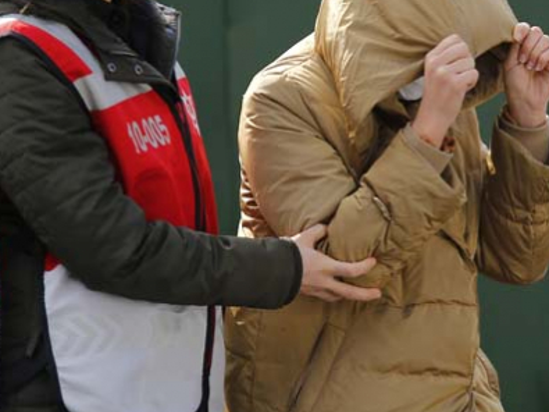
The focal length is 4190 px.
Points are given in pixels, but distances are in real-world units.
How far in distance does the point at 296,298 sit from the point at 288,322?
0.25ft

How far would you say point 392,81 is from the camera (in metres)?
6.44

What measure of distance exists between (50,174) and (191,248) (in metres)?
0.25

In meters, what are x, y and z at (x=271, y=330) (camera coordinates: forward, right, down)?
(6.58, 0.00, 0.20)

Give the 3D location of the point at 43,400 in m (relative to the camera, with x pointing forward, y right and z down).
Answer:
(6.03, -0.33, 0.28)

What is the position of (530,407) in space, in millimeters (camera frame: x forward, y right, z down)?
(13605, 832, 654)

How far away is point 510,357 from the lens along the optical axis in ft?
44.4

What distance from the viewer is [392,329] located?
661 cm

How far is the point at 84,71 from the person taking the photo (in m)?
6.09

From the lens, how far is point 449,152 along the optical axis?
6572mm

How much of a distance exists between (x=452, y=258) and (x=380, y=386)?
0.33 meters

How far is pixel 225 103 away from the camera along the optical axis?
510 inches

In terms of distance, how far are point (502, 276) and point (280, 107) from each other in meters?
0.83

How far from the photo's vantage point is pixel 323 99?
6570 millimetres

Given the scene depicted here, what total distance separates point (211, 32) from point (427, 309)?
624 cm

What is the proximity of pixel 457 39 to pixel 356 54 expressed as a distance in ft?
0.53

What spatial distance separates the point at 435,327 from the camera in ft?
21.9

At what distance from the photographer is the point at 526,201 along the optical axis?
694 centimetres
